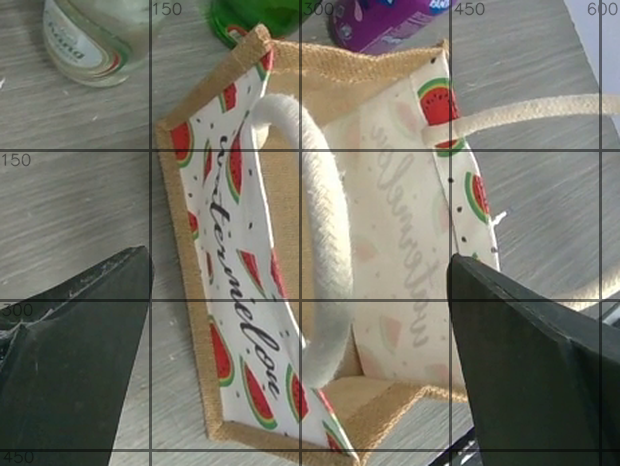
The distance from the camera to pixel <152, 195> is 14.2 in.
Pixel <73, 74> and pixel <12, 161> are 2.6 in apart.
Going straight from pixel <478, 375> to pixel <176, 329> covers 10.5 in.
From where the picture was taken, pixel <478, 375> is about 4.9 in away.
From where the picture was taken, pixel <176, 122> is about 13.3 in away.
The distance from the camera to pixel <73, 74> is 12.8 in.
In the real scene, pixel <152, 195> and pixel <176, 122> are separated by 2.2 in, point to point.
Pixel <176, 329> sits 14.0 in from the camera.
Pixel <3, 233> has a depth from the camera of 12.3 in.
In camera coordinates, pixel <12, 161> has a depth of 12.6 in.
